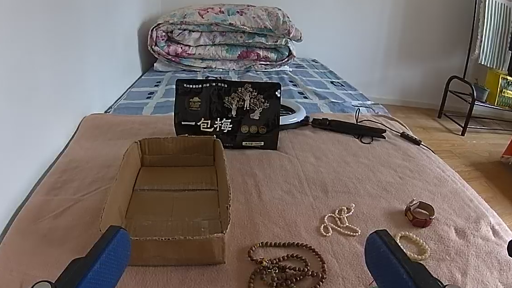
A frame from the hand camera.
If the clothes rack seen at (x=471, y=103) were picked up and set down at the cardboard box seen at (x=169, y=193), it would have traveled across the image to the left.
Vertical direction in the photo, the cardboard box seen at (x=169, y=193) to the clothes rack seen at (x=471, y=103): up.
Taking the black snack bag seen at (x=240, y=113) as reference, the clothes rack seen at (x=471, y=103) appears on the right side in the photo.
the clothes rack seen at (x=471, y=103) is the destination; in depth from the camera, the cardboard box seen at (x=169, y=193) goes farther
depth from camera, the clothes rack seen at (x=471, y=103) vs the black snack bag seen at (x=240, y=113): farther
